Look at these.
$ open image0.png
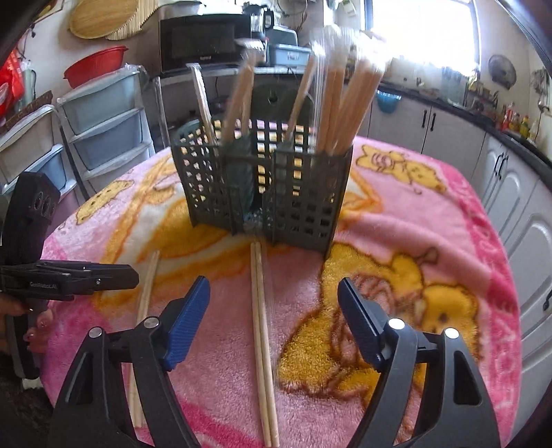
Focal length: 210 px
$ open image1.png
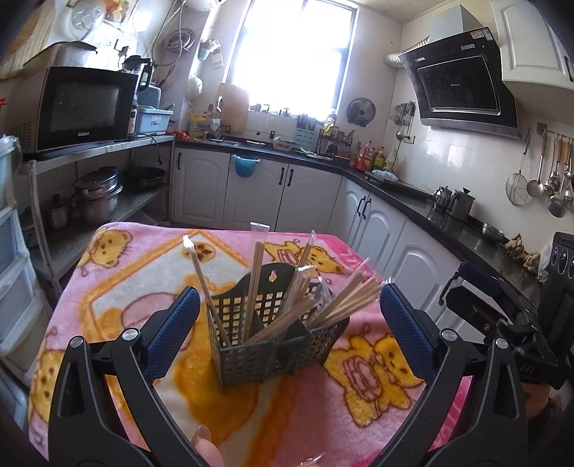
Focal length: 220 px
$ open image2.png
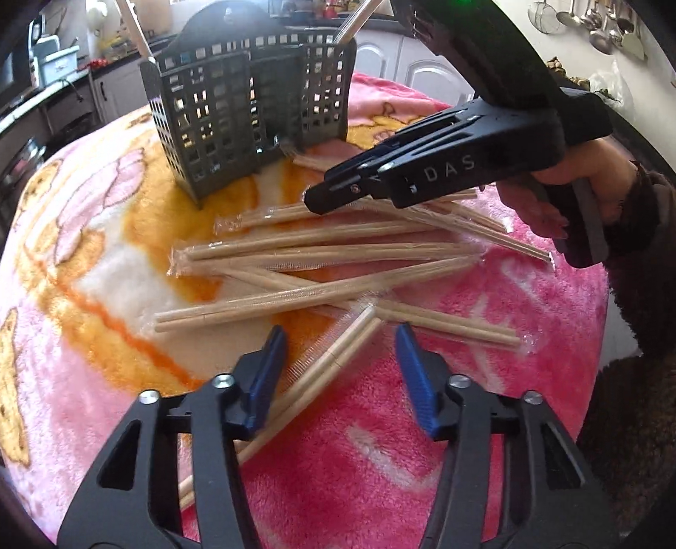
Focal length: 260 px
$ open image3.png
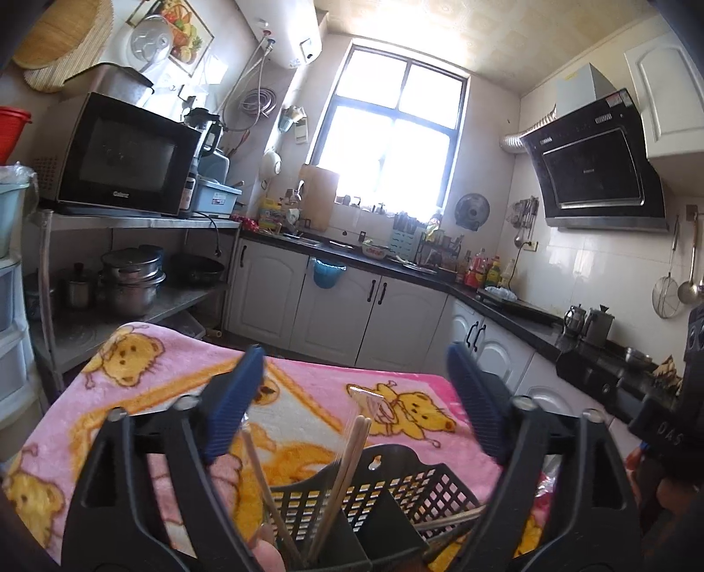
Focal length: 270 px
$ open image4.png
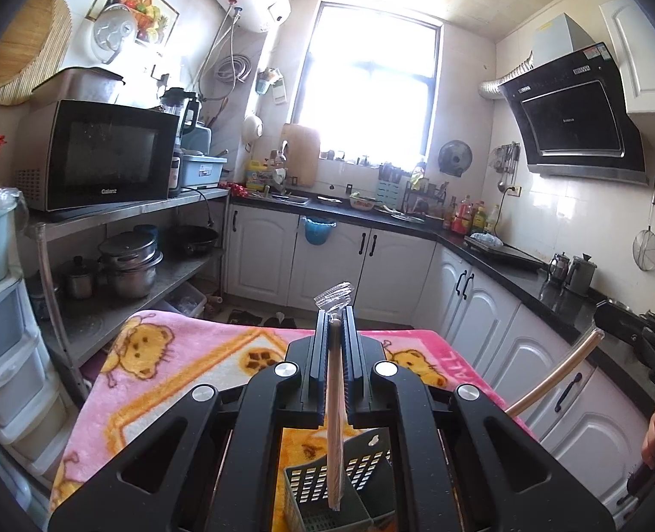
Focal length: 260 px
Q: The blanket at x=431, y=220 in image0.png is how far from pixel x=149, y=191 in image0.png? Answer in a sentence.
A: Between pixel x=149, y=191 in image0.png and the blanket at x=431, y=220 in image0.png, the distance is 47.1cm.
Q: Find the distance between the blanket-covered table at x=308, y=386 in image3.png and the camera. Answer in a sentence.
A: Along the camera's viewing axis, the blanket-covered table at x=308, y=386 in image3.png is 49.2cm out.
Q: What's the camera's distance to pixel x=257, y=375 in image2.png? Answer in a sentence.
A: Looking through the camera, pixel x=257, y=375 in image2.png is about 8.2cm away.
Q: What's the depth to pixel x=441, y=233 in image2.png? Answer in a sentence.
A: The depth of pixel x=441, y=233 in image2.png is 17.7cm.
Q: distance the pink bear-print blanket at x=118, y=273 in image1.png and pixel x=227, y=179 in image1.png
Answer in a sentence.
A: The direct distance between the pink bear-print blanket at x=118, y=273 in image1.png and pixel x=227, y=179 in image1.png works out to 122.4cm.
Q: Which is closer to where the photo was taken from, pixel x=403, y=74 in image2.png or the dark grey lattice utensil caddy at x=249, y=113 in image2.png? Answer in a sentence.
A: Comparing pixel x=403, y=74 in image2.png with the dark grey lattice utensil caddy at x=249, y=113 in image2.png, the nearer to the camera is the dark grey lattice utensil caddy at x=249, y=113 in image2.png.
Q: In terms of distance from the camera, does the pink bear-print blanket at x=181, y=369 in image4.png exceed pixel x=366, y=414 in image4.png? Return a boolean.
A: True
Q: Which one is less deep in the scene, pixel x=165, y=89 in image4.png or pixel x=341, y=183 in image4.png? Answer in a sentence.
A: Between pixel x=165, y=89 in image4.png and pixel x=341, y=183 in image4.png, the lens is nearest to pixel x=165, y=89 in image4.png.
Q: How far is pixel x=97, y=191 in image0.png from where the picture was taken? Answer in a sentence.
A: From the lens, pixel x=97, y=191 in image0.png is about 63.4cm away.
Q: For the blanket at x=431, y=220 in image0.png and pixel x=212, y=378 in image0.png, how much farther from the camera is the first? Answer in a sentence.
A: With pixel x=212, y=378 in image0.png set to zero depth, the blanket at x=431, y=220 in image0.png sits at 13.0cm.
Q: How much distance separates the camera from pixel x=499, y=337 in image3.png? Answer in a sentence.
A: Pixel x=499, y=337 in image3.png is at a depth of 93.3cm.
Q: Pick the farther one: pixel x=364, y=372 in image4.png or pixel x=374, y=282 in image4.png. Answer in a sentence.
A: From the camera's viewpoint, the farther of pixel x=364, y=372 in image4.png and pixel x=374, y=282 in image4.png is pixel x=374, y=282 in image4.png.
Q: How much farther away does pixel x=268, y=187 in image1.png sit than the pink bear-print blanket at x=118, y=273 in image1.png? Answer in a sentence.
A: The range offset of pixel x=268, y=187 in image1.png beyond the pink bear-print blanket at x=118, y=273 in image1.png is 119.4cm.
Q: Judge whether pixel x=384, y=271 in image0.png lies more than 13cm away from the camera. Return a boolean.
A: True
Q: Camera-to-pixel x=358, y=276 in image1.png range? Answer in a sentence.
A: The camera sees pixel x=358, y=276 in image1.png at a depth of 24.7cm.
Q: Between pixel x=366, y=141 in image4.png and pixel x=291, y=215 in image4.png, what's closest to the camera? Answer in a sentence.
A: Of pixel x=366, y=141 in image4.png and pixel x=291, y=215 in image4.png, the shallower in depth is pixel x=291, y=215 in image4.png.
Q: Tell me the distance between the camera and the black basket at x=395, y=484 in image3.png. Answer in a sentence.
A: The image puts the black basket at x=395, y=484 in image3.png at a depth of 19.3cm.
